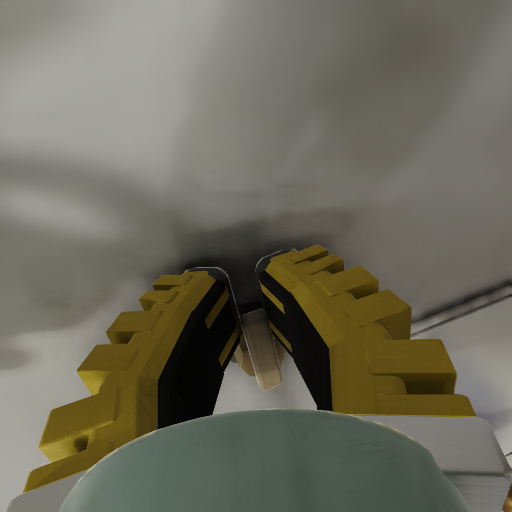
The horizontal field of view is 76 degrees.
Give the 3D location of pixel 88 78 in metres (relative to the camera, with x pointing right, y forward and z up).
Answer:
(-0.048, 0.093, 0.051)

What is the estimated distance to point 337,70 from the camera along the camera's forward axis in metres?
0.112

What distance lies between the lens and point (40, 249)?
10.9 centimetres

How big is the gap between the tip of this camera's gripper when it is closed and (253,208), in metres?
0.039

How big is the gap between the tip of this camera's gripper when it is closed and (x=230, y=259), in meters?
0.024

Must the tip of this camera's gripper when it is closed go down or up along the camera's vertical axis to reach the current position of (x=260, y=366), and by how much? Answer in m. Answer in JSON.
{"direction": "down", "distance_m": 0.023}

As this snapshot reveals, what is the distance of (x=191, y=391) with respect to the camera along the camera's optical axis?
8.7 centimetres

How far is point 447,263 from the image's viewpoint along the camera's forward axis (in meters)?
0.168

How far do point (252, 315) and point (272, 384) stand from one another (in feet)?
0.111

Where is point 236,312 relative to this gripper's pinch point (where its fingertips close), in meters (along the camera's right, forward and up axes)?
(-0.005, 0.004, -0.001)

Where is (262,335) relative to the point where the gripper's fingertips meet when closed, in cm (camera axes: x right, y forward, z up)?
(0.5, 0.2, -0.9)

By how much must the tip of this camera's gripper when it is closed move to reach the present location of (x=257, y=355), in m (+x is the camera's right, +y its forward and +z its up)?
(0.003, 0.005, -0.018)

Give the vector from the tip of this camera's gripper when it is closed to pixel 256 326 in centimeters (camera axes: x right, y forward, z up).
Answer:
(0.3, -0.1, -0.6)

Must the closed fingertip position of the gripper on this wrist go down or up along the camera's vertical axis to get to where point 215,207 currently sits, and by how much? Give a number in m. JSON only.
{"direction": "up", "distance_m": 0.037}

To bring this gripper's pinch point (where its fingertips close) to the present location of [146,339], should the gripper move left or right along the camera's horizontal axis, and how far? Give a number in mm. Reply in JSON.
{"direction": "left", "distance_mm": 27}

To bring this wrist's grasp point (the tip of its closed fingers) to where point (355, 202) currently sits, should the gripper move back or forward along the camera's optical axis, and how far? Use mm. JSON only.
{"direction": "forward", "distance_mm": 20}

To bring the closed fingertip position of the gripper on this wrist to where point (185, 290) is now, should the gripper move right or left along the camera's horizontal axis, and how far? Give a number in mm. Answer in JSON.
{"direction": "left", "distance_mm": 20}

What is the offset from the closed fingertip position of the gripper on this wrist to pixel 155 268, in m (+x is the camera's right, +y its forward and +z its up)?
(-0.036, 0.006, 0.015)
